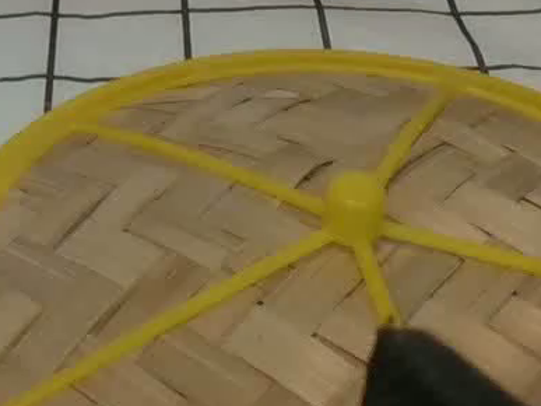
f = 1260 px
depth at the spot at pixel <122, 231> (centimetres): 30.0
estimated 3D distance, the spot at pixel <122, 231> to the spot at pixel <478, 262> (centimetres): 8.0
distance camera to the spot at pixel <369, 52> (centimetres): 39.1
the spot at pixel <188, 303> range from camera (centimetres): 28.0
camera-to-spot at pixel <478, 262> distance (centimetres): 29.2
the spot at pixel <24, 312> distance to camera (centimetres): 28.0
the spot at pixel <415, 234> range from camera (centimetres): 29.5
